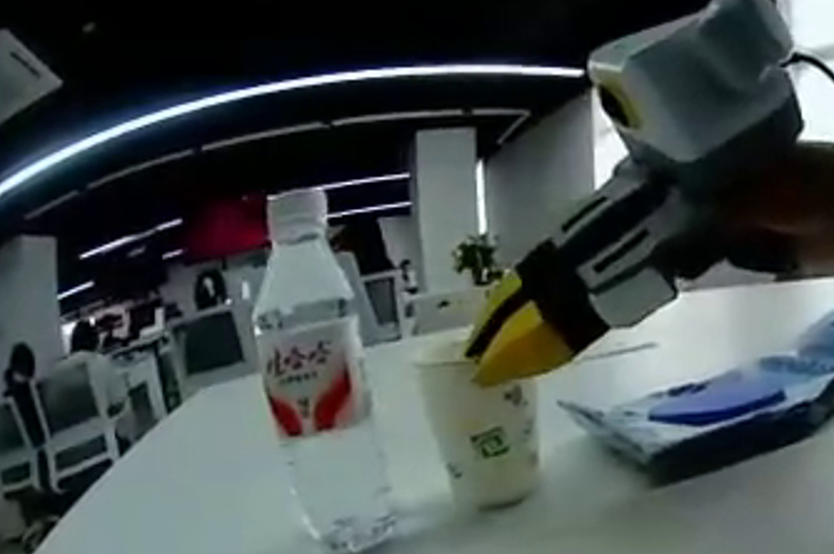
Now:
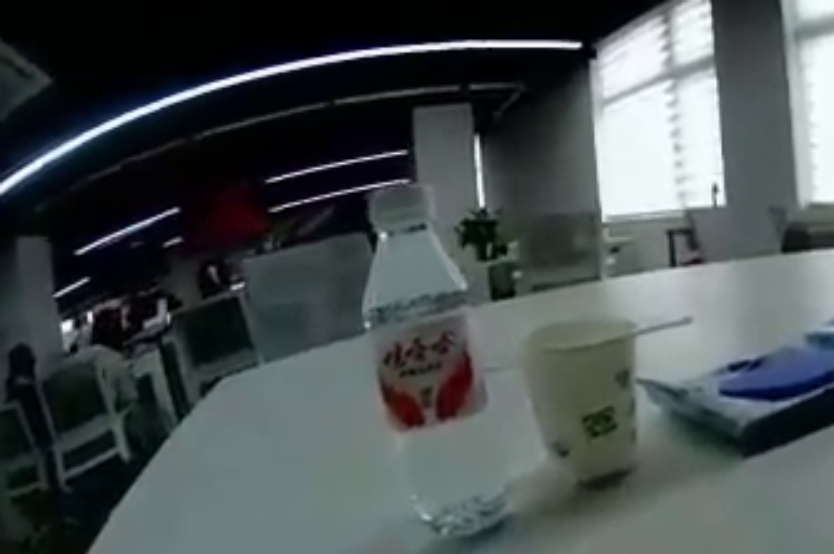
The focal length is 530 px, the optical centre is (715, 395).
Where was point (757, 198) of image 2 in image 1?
hidden
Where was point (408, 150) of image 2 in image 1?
[410, 174]
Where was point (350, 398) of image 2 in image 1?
hidden
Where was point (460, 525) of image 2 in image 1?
[348, 542]
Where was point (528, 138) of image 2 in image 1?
[529, 165]
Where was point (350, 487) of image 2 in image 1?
[272, 499]
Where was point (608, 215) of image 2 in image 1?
hidden
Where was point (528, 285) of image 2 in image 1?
hidden
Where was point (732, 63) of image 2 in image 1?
hidden
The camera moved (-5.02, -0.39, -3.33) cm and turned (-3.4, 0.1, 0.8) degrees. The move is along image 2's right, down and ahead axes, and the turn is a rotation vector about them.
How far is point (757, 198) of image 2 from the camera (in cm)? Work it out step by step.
Match in image 1: hidden, so can't triangulate
Estimated depth ≈ 325.5 cm
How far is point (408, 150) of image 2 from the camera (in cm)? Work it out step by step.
Match in image 1: (410, 174)
Lens distortion: too large to triangulate
Estimated depth ≈ 486.9 cm
